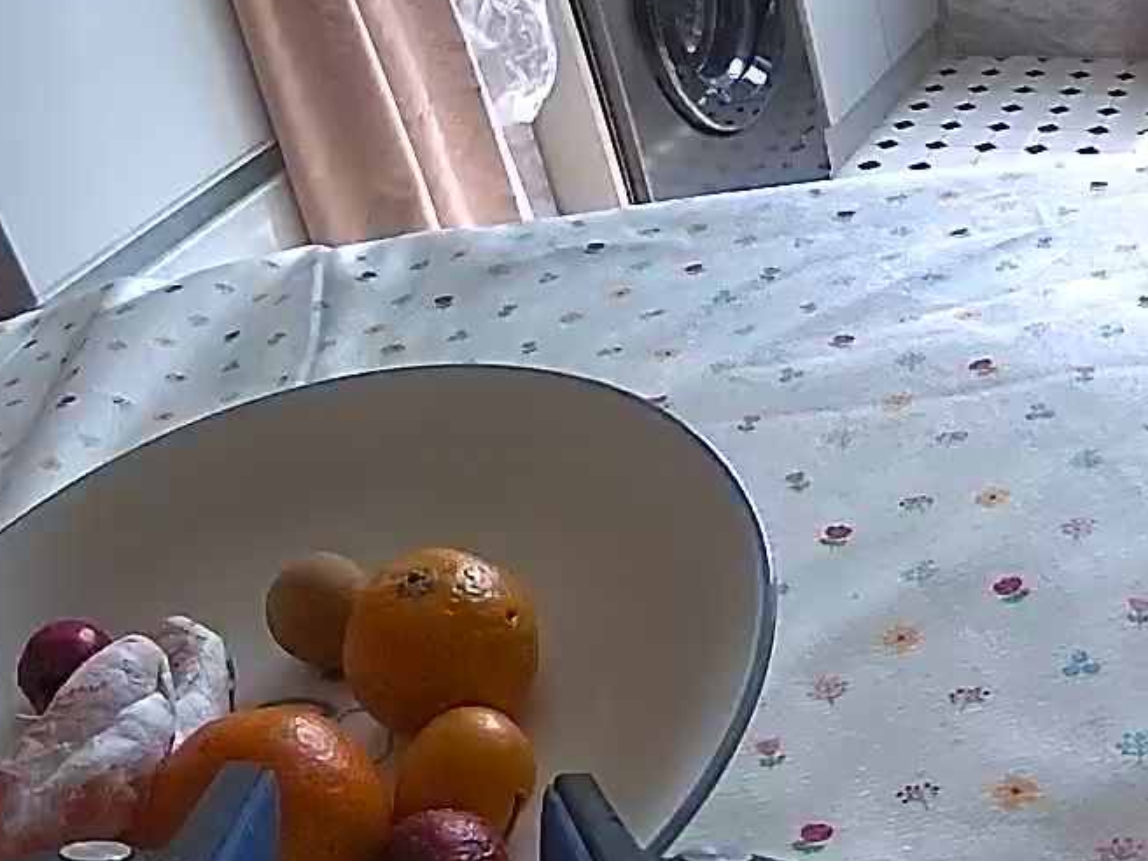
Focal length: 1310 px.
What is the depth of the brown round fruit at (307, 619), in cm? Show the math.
Actual size ≈ 2.5 cm
Edge pixels: (297, 661), (324, 554)
Apparent size = √((324 - 297)² + (661 - 554)²) = 110 px
Depth = focal length × actual size / apparent size = 1310 × 2.5 / 110 = 29.8 cm
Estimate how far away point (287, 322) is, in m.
0.48
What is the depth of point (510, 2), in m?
1.46
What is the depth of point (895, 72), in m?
2.39
